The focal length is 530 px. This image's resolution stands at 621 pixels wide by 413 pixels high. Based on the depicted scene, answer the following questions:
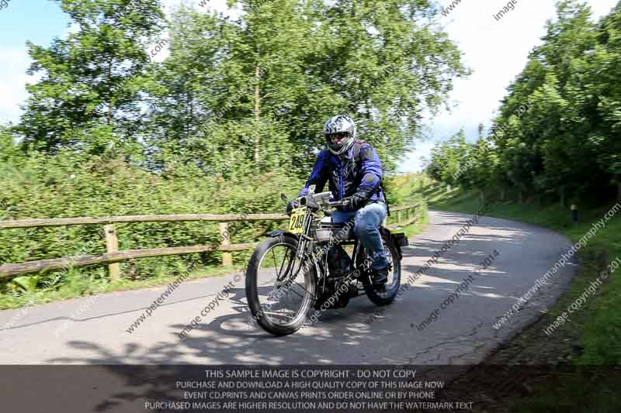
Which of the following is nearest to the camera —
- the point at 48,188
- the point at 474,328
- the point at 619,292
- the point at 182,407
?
the point at 182,407

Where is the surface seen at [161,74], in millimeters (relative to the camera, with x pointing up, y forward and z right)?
(6203, 24750, -6987)

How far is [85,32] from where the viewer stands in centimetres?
2255

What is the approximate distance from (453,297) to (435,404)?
4.02 metres

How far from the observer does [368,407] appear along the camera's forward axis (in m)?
3.65

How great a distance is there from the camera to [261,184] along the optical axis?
13.5 meters

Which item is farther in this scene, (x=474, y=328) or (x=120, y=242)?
(x=120, y=242)

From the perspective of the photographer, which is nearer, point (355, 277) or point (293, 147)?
point (355, 277)

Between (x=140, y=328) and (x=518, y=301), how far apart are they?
495 centimetres

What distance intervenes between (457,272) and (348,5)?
72.7ft

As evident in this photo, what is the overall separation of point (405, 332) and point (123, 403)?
306 cm

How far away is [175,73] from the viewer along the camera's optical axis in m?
25.5

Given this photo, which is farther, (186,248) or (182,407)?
(186,248)

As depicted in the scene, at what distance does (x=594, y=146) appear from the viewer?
21.7 meters

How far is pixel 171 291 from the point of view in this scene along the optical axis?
7.91 meters

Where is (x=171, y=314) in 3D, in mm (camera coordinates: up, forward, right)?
(-1309, 6344, -1669)

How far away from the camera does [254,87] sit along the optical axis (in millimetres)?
24922

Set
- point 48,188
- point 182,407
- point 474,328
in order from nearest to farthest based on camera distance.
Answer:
1. point 182,407
2. point 474,328
3. point 48,188

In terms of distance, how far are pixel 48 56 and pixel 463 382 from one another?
23370mm

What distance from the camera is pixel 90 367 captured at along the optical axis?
4.31 metres

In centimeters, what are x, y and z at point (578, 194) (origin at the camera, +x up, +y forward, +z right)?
(73, 3088, 1573)

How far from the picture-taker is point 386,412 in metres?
3.58

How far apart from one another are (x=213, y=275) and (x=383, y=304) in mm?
3996
